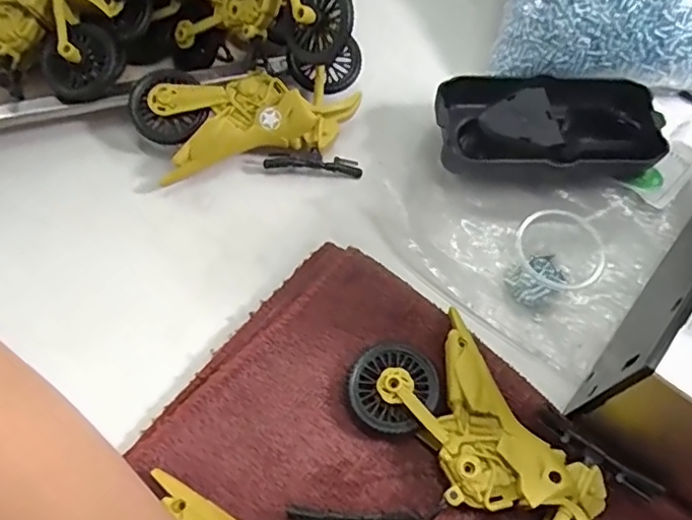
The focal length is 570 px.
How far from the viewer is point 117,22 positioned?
12.00 inches

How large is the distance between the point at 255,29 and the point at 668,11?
20.4 cm

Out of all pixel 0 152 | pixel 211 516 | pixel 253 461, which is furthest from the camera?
pixel 0 152

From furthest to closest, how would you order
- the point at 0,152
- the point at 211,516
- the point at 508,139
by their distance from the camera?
the point at 0,152 > the point at 508,139 > the point at 211,516

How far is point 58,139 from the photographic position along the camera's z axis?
303 mm

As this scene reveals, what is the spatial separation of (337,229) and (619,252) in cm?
13.7

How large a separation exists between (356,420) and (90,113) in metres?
0.206

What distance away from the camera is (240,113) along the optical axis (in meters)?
0.287

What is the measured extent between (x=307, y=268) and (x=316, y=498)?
97 millimetres

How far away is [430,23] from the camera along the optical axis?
1.134 feet

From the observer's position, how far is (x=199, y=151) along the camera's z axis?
28.2 centimetres

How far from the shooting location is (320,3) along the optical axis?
10.16 inches

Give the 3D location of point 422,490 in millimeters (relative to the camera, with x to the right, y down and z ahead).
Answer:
(30, 91, 225)

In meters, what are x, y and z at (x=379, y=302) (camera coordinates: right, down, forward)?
(0.015, 0.019, 0.255)

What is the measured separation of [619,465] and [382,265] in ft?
0.410

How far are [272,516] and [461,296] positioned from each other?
12.2 cm

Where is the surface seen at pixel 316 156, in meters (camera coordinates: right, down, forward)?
(-0.015, -0.052, 0.291)

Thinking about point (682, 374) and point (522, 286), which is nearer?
point (682, 374)

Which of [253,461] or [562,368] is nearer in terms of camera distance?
[253,461]

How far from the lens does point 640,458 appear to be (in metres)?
0.214

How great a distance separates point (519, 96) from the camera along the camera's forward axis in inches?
11.24

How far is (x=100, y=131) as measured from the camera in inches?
11.95

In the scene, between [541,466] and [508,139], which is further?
[508,139]
